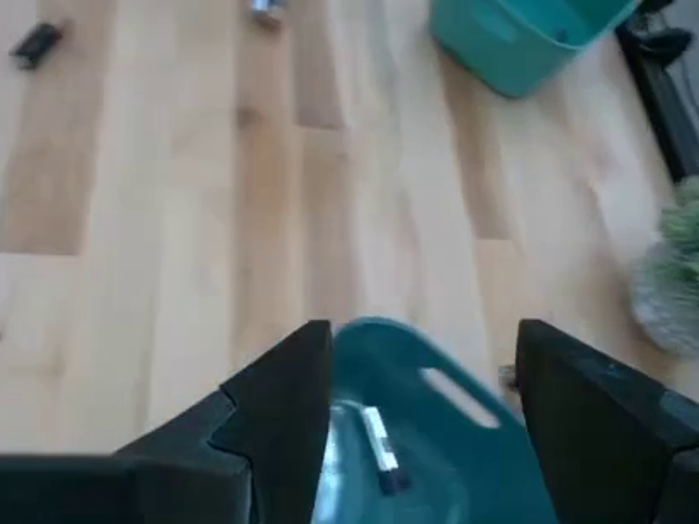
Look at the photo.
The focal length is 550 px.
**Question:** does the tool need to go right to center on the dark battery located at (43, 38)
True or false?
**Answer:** False.

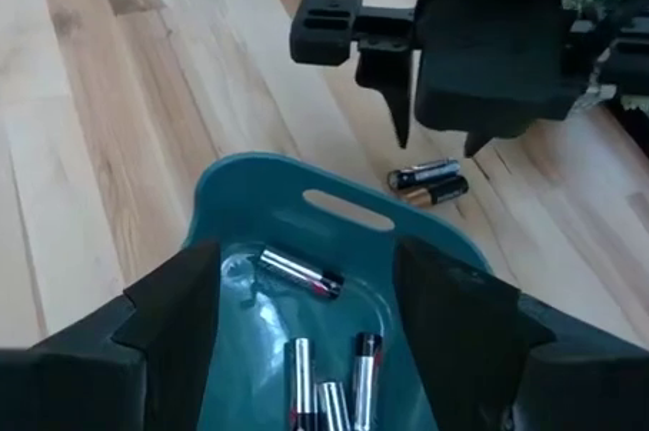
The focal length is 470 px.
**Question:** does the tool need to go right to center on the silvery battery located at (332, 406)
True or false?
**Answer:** True.

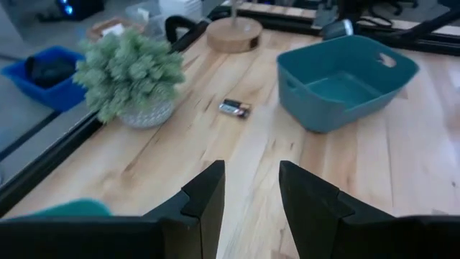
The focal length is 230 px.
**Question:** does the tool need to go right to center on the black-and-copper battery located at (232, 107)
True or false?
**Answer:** False.

